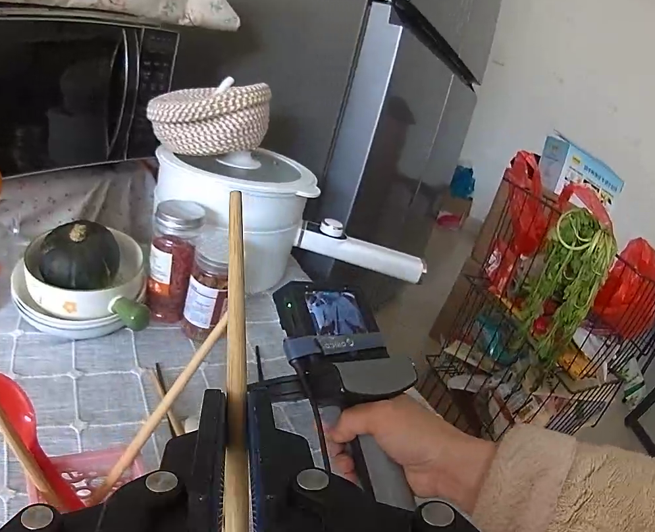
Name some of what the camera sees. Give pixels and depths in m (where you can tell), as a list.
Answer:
- red spoon (12, 400): 0.168 m
- microwave (31, 97): 0.430 m
- long wooden chopstick (235, 307)
- wire rack (545, 328)
- pink basket (117, 462): 0.199 m
- fridge (349, 51): 0.654 m

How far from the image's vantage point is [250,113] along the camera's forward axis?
19.50 inches

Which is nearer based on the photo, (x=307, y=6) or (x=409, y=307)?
(x=307, y=6)

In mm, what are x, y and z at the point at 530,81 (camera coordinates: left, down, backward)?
(-1434, -1234, -2284)

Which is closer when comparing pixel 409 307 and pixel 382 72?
pixel 382 72

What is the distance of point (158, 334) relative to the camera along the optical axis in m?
0.457

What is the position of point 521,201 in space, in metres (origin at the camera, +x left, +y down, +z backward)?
(-0.328, -0.109, -0.615)

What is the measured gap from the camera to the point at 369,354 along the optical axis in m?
0.338

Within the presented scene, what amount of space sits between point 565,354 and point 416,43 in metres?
0.583

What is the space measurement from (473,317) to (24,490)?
0.757 m

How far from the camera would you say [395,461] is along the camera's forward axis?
280 mm

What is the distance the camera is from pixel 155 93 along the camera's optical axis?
0.612 m

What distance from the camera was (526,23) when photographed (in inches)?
84.69

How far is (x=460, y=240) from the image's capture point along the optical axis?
2620 millimetres

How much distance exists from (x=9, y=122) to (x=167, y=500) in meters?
0.598

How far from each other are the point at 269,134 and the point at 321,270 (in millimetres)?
290

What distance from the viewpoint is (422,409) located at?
0.286 m

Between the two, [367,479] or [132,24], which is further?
[132,24]
